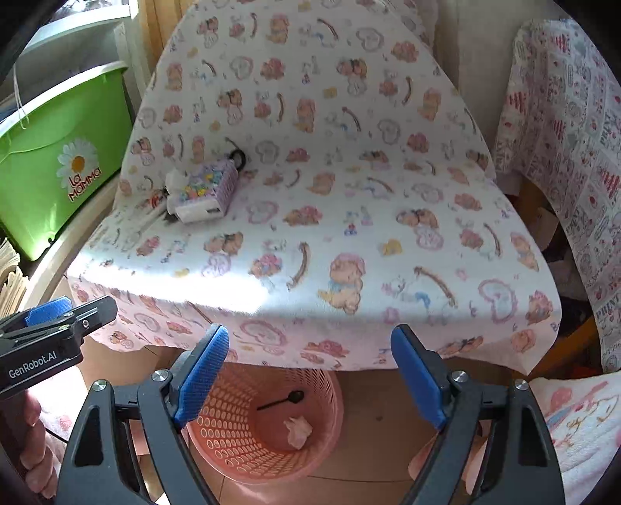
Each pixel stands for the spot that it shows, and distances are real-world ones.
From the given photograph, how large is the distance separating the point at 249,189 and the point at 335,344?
0.193 meters

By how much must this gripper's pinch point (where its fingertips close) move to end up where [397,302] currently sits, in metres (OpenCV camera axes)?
(0.052, -0.012, 0.008)

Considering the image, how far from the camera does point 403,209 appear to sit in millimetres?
200

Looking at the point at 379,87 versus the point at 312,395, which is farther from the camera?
the point at 312,395

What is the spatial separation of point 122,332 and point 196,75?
1.420 feet

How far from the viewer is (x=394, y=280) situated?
149 mm

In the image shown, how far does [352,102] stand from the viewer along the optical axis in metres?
0.254

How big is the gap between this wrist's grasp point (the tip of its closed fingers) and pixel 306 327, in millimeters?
17

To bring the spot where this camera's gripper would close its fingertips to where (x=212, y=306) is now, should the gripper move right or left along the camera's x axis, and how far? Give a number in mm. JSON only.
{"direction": "left", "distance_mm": 69}

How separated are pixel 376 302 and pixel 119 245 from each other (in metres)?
0.294

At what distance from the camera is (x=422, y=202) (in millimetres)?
205

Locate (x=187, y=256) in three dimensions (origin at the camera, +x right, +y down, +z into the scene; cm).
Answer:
(-10.9, -0.5, 19.2)

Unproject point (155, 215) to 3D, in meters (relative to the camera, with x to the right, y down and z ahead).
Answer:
(-0.193, -0.058, 0.249)

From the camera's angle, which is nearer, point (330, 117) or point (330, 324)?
point (330, 324)

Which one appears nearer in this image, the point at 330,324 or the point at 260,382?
the point at 330,324

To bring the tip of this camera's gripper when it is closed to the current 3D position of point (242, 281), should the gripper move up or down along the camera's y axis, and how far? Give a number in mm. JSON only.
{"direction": "up", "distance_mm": 23}

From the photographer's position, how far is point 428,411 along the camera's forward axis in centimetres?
6.4

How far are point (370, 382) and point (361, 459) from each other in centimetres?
18.3

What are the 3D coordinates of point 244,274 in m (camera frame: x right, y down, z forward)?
(-0.048, 0.009, 0.169)

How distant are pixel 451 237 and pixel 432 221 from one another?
0.075 ft

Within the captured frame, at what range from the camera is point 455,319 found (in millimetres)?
126

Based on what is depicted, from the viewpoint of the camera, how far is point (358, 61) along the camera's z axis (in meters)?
0.213

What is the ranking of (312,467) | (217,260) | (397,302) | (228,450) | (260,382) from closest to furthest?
1. (397,302)
2. (217,260)
3. (312,467)
4. (228,450)
5. (260,382)

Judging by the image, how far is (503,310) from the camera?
11.9cm

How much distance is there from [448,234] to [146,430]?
0.217m

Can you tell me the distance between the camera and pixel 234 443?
12.59 inches

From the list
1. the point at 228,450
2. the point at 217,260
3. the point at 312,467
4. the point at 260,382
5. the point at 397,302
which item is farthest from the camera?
the point at 260,382
